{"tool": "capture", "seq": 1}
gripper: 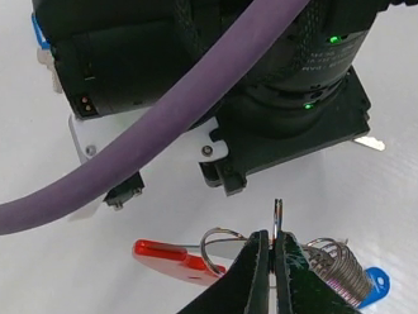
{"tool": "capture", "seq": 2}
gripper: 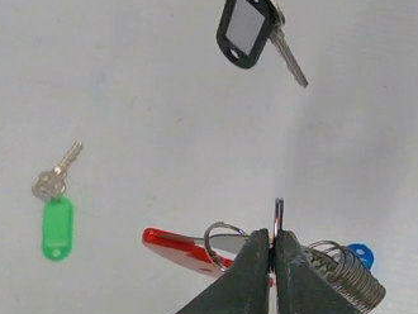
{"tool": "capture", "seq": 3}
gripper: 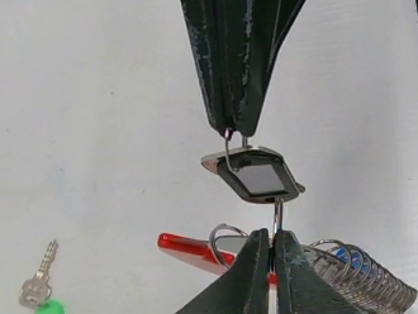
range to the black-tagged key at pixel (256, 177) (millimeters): 155
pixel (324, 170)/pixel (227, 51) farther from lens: pixel (324, 170)
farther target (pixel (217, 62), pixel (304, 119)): pixel (304, 119)
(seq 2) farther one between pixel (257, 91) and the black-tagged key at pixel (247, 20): pixel (257, 91)
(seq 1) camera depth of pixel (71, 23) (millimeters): 158
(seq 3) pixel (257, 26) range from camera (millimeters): 129
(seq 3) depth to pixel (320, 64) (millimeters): 391
